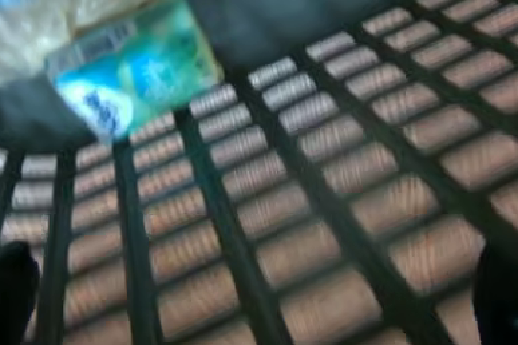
Query: To grasp the green packet, what opening width is needed? Give it in cm. Return JSON.
Result: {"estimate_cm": 5.2}
Query: How long is the green packet physically? Give it in cm. Return JSON.
Result: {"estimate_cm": 7.4}
